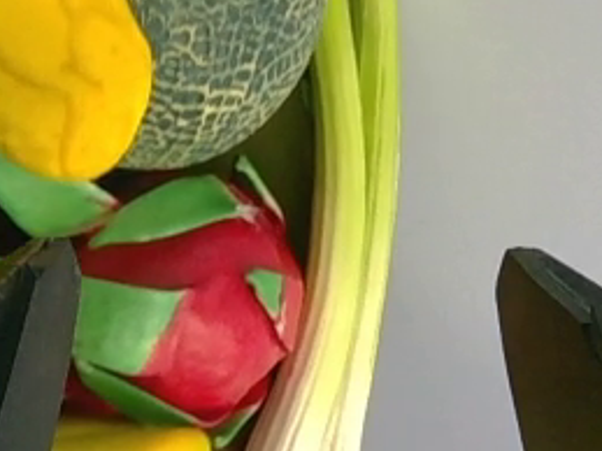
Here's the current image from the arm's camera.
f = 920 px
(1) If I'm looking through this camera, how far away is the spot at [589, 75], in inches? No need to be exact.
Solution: 14 in
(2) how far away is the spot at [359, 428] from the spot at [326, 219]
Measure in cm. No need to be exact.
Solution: 10 cm
